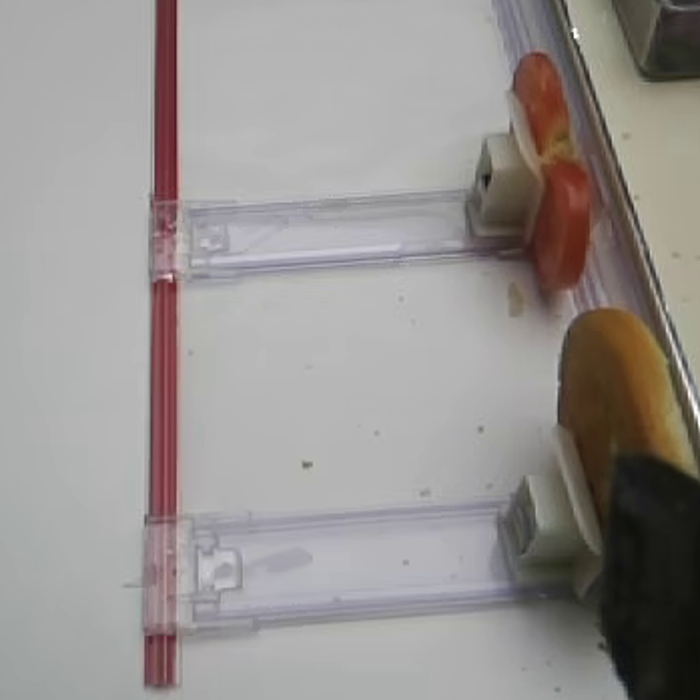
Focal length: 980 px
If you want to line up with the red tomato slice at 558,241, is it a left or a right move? right
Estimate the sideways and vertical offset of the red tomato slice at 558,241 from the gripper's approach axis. right: 3.9 in; down: 1.5 in
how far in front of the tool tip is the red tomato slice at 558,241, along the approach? roughly 9.0 in
